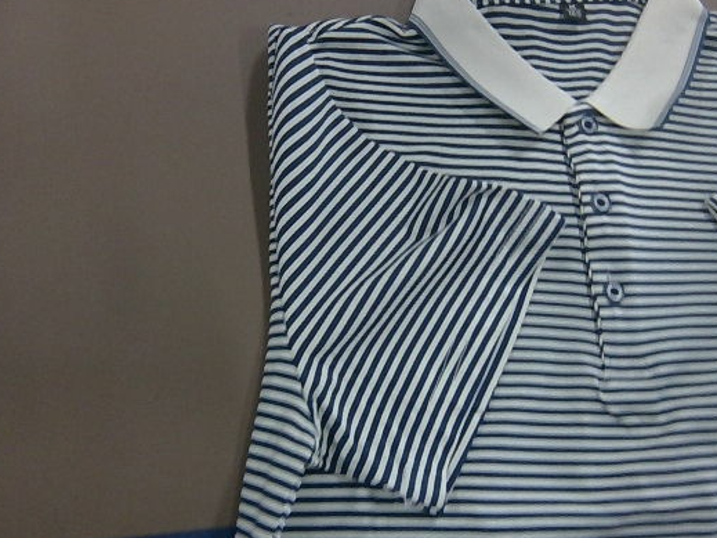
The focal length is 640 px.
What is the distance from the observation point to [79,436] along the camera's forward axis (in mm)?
281

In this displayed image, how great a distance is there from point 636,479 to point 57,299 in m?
0.287

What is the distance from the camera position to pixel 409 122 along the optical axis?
35.5 centimetres

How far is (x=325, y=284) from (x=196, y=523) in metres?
0.122

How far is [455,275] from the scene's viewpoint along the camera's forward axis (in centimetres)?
32.3

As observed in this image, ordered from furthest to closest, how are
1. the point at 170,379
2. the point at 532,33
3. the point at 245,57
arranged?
the point at 532,33 > the point at 245,57 > the point at 170,379

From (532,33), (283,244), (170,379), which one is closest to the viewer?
(170,379)

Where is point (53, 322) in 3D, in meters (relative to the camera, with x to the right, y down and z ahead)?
(-0.140, 0.025, 0.295)

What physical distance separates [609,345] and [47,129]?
0.303 m

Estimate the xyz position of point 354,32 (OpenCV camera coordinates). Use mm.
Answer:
(-2, -132, 361)

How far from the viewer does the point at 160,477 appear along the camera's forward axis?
0.281 m

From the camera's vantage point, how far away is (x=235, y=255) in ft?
1.042

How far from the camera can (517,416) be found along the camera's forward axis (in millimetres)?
309

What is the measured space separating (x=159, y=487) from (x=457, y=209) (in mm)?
195

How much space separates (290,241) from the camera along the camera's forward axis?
318mm

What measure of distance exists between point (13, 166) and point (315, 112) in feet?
0.497

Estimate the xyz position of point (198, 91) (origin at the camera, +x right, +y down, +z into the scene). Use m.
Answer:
(-0.085, -0.093, 0.342)

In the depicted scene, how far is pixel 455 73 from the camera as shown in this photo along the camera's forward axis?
0.366 metres

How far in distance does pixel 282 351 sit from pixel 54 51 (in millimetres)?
199

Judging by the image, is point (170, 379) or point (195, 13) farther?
point (195, 13)

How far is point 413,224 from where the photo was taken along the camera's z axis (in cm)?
33.2

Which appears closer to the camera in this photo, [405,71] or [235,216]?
[235,216]

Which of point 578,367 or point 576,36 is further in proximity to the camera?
point 576,36
